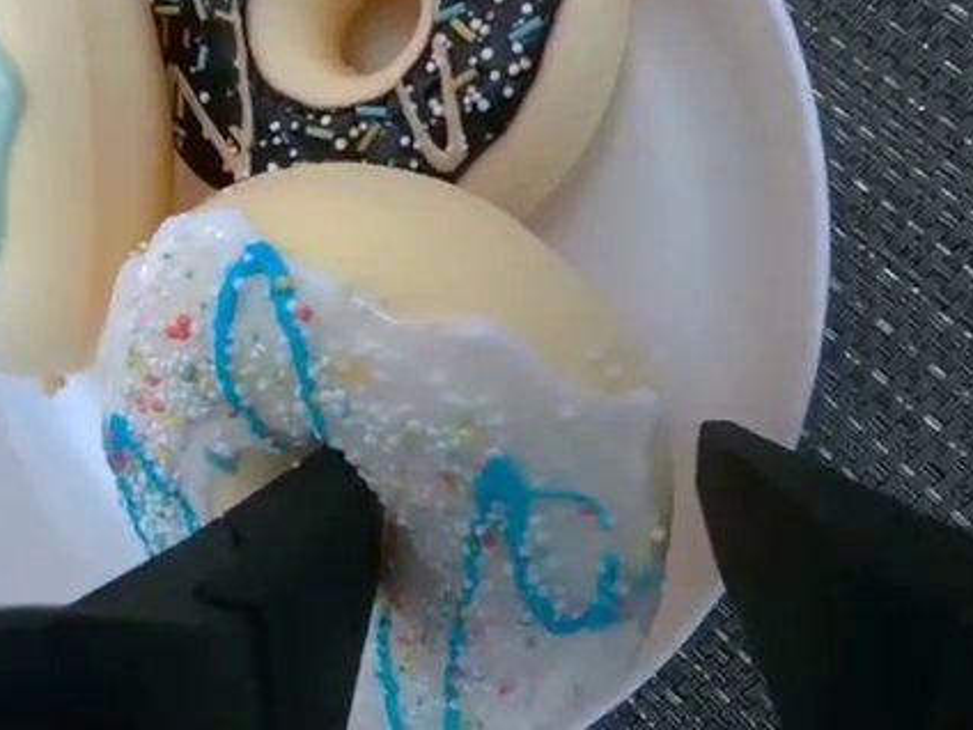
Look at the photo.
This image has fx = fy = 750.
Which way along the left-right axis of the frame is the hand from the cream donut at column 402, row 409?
Right.

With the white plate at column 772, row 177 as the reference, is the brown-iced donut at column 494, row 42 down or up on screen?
Up.

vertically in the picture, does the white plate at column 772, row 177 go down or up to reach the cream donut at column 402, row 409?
Down.

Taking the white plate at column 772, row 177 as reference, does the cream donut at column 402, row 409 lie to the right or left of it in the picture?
Left.

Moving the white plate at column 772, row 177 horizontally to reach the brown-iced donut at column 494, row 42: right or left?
Left.

